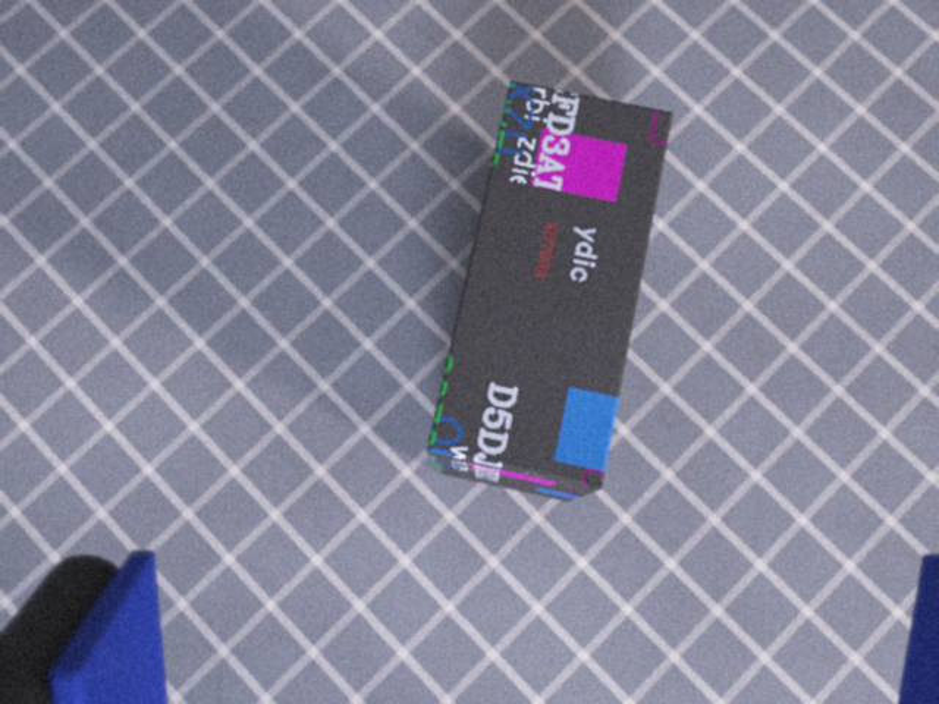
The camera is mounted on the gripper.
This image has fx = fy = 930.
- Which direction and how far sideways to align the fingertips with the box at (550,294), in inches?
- Right 0.5 in.
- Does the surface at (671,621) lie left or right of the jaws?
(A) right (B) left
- A
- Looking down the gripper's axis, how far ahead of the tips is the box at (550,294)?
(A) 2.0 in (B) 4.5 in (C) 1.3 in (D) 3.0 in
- B
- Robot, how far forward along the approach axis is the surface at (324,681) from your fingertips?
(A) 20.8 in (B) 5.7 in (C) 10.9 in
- B
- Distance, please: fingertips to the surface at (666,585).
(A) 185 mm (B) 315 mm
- A
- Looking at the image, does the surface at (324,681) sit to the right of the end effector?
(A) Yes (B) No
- B
